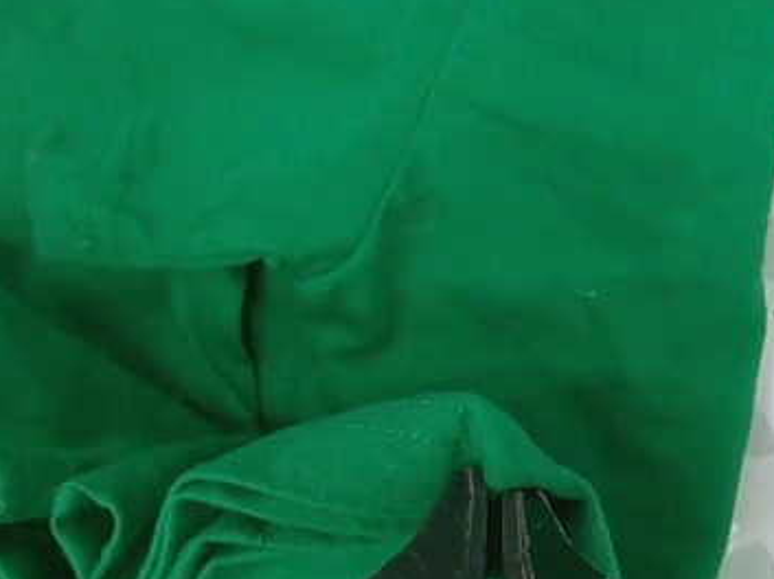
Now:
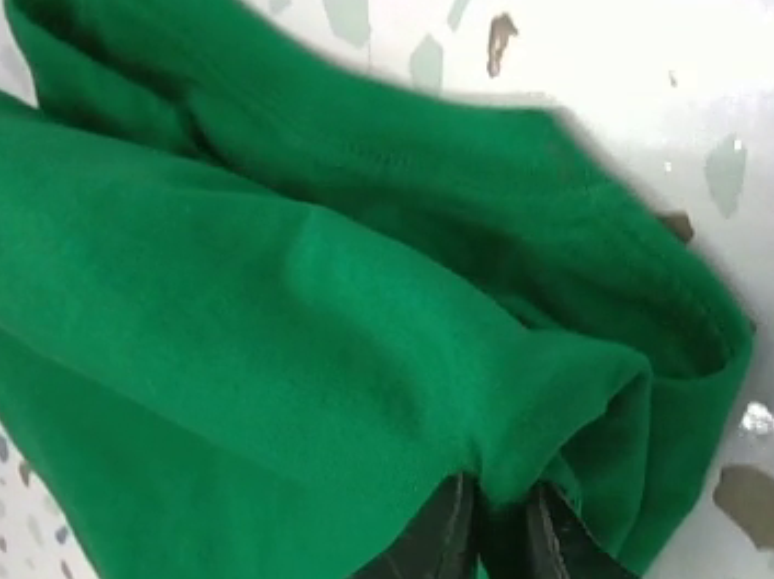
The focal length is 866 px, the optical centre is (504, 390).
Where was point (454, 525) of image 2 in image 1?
on the gripper
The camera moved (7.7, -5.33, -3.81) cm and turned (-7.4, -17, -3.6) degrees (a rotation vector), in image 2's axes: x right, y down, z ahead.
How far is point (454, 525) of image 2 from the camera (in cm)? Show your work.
In image 1: it moves with the camera, so can't triangulate
Estimated depth ≈ 11.6 cm
